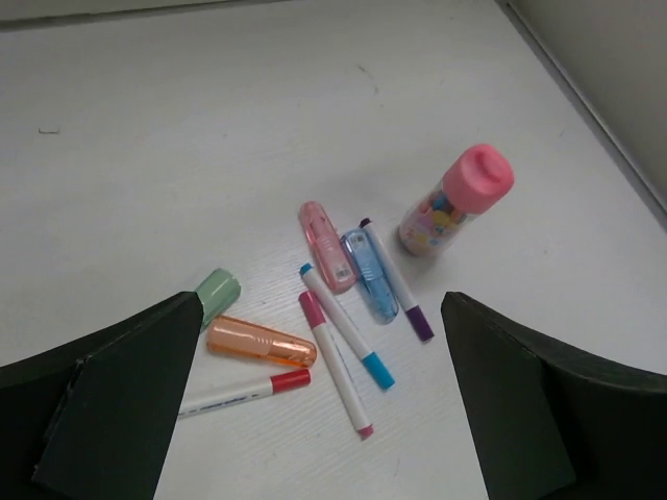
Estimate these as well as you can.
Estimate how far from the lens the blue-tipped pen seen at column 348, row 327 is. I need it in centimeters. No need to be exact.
34 centimetres
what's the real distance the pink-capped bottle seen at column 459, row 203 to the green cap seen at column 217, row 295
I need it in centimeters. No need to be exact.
20 centimetres
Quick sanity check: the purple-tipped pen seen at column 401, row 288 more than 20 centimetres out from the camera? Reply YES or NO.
YES
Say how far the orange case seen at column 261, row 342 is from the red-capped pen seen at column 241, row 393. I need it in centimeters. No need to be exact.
4 centimetres
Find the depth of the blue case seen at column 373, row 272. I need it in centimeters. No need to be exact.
35 centimetres
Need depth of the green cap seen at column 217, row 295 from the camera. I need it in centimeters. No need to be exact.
32 centimetres
